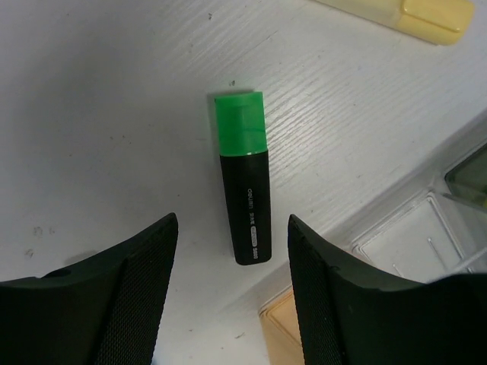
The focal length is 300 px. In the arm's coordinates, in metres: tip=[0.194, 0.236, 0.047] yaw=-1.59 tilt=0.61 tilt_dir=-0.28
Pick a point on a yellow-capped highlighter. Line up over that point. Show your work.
Yellow-capped highlighter: at (438, 22)
Spot straight below the gripper: (224, 200)
Offset right in the image ≈ 0.115 m
Offset up in the image ≈ 0.098 m
Image right, in the arm's axes = (cos(yaw), sin(yaw)) = (cos(-1.59), sin(-1.59)) = (-0.019, -1.000)
Image up, in the arm's axes = (-sin(yaw), cos(yaw)) = (1.000, -0.019)
Move = offset right × image right + offset up × image up = 0.115 × (-0.019, -1.000) + 0.098 × (1.000, -0.019) = (0.096, -0.117) m
New position = tip + move = (0.194, 0.236) + (0.096, -0.117) = (0.290, 0.119) m
Length of the move = √(0.096² + (-0.117)²) = 0.151 m
Lined up before the move (within 0.02 m)? 0.151 ≥ 0.02, so no
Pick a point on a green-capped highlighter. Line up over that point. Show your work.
Green-capped highlighter: at (240, 121)
Spot straight below the gripper: (224, 200)
Offset right in the image ≈ 0.008 m
Offset up in the image ≈ 0.046 m
Image right, in the arm's axes = (cos(yaw), sin(yaw)) = (cos(-1.59), sin(-1.59)) = (-0.019, -1.000)
Image up, in the arm's axes = (-sin(yaw), cos(yaw)) = (1.000, -0.019)
Move = offset right × image right + offset up × image up = 0.008 × (-0.019, -1.000) + 0.046 × (1.000, -0.019) = (0.046, -0.009) m
New position = tip + move = (0.194, 0.236) + (0.046, -0.009) = (0.240, 0.227) m
Length of the move = √(0.046² + (-0.009)²) = 0.047 m
Lined up before the move (within 0.02 m)? 0.047 ≥ 0.02, so no
